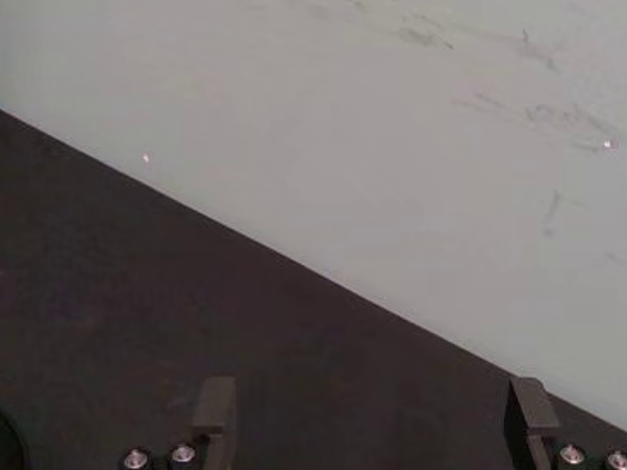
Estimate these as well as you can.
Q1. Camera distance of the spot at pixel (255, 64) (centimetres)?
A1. 41.3

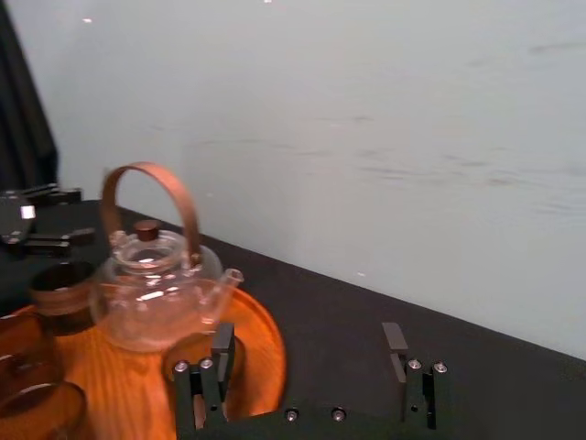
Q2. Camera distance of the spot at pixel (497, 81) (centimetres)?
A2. 32.6

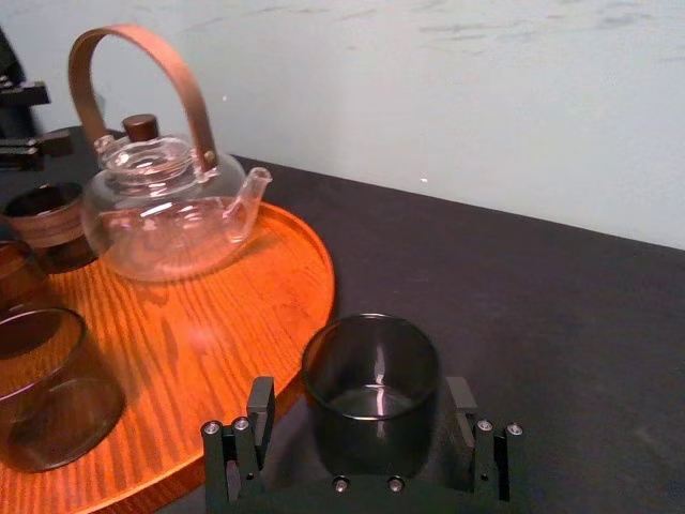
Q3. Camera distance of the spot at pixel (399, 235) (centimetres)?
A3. 39.9

